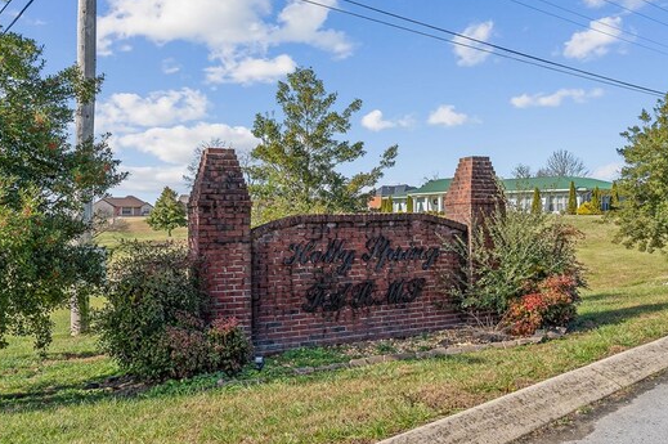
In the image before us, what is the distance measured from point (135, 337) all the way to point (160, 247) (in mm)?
1390

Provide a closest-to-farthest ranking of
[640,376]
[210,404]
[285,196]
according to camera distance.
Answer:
[210,404]
[640,376]
[285,196]

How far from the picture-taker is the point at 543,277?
996 cm

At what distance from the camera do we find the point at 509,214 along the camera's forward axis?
10079 millimetres

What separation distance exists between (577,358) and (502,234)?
312 centimetres

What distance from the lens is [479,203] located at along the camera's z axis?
10432mm

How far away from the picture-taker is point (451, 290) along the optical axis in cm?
1013

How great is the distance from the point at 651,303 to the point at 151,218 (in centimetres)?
4175

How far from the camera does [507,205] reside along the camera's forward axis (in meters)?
10.3

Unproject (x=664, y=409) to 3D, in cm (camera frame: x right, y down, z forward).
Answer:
(313, 178, 566)

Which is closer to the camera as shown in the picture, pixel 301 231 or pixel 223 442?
pixel 223 442

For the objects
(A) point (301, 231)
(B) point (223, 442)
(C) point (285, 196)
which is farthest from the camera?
(C) point (285, 196)

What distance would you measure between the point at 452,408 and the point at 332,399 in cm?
112

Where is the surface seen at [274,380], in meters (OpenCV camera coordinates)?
(-0.68, 1.82, 6.86)

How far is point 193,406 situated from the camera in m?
5.66

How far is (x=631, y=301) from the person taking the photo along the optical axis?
13426 millimetres

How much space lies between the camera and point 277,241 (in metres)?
8.67

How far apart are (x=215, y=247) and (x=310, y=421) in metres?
3.66

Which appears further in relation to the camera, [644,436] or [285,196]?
[285,196]

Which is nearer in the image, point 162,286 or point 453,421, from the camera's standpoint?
point 453,421

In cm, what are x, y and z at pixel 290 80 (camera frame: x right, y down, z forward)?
(-143, -463, 1922)

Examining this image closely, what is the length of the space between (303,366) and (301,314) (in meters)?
1.31

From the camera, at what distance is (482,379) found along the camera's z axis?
6.24m
